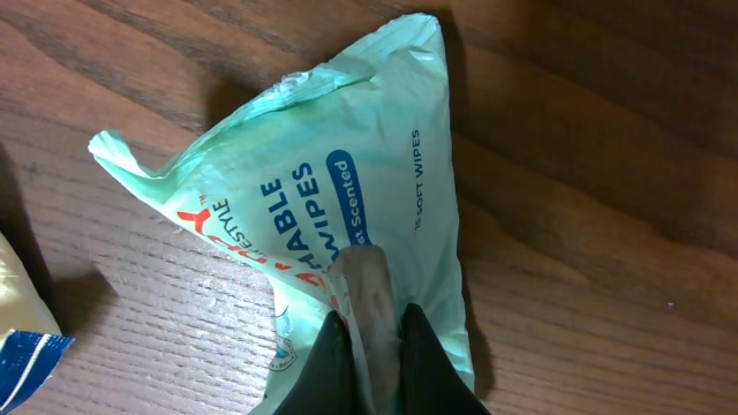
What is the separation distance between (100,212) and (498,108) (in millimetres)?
116

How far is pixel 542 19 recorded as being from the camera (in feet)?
0.31

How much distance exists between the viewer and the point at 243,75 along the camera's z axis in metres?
0.10

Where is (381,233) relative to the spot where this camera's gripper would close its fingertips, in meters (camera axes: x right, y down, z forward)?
(0.004, -0.028, 0.000)

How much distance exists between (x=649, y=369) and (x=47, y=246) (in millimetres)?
188

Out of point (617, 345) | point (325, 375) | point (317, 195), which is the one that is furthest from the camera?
point (617, 345)

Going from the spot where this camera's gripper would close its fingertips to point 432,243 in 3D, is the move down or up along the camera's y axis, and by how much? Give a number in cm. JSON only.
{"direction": "up", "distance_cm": 2.5}

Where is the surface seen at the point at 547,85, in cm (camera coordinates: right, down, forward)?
(4.8, -3.2, 9.8)

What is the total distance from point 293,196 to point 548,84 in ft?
0.24

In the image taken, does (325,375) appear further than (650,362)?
No

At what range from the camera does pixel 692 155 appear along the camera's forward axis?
0.10 metres

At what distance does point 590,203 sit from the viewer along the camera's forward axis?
105 millimetres

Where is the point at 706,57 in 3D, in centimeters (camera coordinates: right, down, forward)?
(8.8, -3.8, 9.5)

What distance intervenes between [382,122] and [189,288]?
0.08m

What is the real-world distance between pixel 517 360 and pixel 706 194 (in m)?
0.07

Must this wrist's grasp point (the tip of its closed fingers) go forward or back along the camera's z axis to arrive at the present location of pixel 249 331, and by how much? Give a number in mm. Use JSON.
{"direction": "forward", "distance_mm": 21}

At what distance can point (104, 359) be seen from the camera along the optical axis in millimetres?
119

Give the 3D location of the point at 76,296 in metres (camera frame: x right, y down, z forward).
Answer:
(-0.089, 0.028, 0.114)

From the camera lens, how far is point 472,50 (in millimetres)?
96

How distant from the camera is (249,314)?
114 mm

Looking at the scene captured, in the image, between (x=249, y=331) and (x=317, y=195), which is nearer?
(x=317, y=195)

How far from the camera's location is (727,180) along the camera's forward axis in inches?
4.03

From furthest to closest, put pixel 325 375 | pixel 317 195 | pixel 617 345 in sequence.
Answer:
pixel 617 345 → pixel 317 195 → pixel 325 375

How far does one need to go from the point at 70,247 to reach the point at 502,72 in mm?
133

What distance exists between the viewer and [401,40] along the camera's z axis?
9.3 cm

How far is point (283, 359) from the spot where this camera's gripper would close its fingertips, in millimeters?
34
